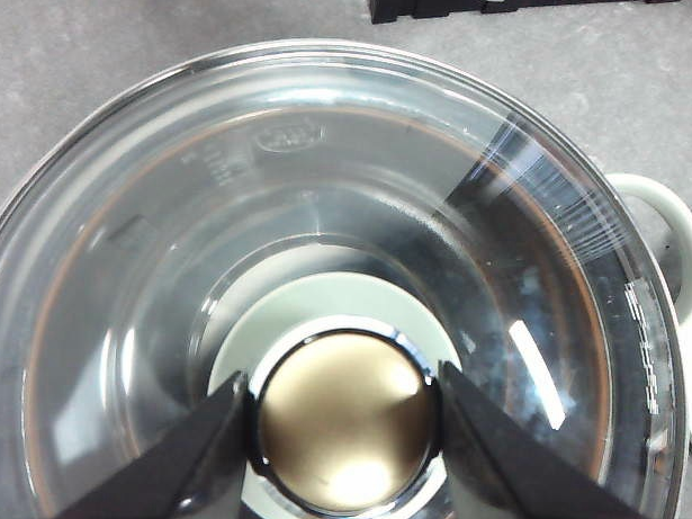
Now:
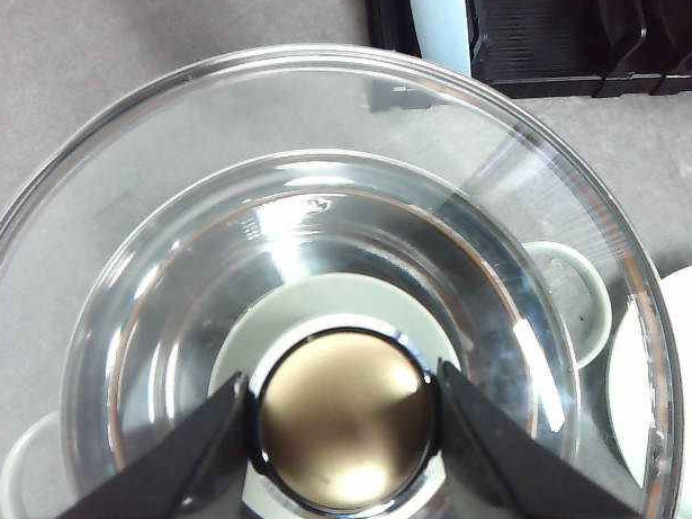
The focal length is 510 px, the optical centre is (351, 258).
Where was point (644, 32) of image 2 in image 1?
out of view
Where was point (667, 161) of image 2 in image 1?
out of view
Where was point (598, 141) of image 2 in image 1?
[653, 57]
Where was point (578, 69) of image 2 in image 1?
out of view
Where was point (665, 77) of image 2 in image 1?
out of view
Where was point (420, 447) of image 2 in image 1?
moved
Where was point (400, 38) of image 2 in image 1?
out of view
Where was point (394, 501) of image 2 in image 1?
moved
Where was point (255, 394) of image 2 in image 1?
moved
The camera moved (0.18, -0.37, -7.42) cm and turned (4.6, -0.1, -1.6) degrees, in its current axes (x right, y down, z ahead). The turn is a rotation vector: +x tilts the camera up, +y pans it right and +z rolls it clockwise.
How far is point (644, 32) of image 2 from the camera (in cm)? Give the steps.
In image 1: out of view, so can't triangulate
Depth by eye ≈ 36.0 cm
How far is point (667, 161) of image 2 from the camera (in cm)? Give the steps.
In image 1: out of view, so can't triangulate
Depth by eye ≈ 42.9 cm
